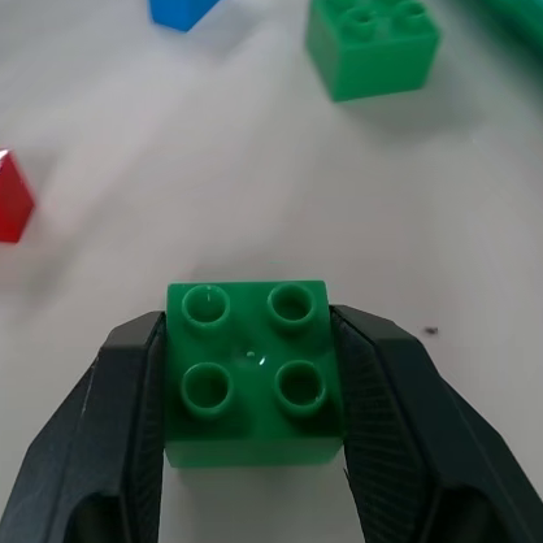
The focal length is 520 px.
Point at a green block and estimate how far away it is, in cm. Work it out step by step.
Location: (252, 374)
Opposite edges: (251, 283), (254, 466)
Span in the image = sqrt((254 - 251)^2 + (466 - 283)^2) = 183 px
True span: about 3.5 cm
Distance = focal length * true span / span in the image = 520 * 3.5 / 183 = 9.9 cm
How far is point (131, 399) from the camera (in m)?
0.067
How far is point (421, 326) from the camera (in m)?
0.122
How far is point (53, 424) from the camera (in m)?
0.066
